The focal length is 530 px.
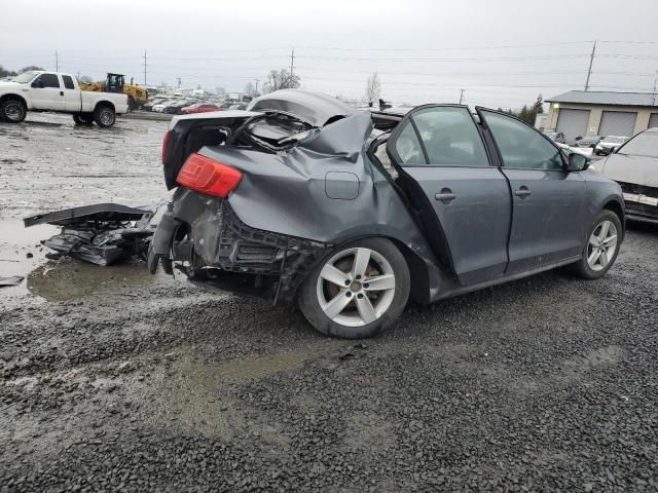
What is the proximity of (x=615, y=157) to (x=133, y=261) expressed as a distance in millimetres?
7452

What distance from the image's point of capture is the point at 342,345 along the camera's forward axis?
134 inches

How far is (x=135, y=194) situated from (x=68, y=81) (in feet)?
52.5

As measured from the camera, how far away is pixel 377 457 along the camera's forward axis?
7.67ft

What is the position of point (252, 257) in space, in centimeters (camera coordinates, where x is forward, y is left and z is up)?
(308, 45, -6)

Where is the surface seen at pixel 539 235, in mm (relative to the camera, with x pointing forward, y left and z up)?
(4301, -1715, 88)

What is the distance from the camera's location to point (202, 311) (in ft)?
12.6

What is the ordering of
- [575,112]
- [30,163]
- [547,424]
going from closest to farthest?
1. [547,424]
2. [30,163]
3. [575,112]

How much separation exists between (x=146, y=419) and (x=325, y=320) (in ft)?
4.15

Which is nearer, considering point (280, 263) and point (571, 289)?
point (280, 263)

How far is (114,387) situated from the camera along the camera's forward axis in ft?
9.06

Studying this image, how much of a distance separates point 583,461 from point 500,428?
0.38 metres

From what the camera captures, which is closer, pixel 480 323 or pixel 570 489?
pixel 570 489

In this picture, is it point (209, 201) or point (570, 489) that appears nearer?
point (570, 489)

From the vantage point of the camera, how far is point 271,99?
398cm

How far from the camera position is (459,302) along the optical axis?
4.29 meters

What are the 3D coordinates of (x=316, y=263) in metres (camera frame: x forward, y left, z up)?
(3.19, 0.08, -0.10)

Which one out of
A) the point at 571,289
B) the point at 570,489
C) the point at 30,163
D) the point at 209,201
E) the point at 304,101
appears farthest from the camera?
the point at 30,163

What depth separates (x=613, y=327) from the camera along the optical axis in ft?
13.1

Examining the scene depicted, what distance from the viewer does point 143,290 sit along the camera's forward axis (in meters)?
4.21

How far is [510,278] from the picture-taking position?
4152 millimetres

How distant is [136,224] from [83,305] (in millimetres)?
1485

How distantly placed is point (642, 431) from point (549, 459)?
2.02 ft
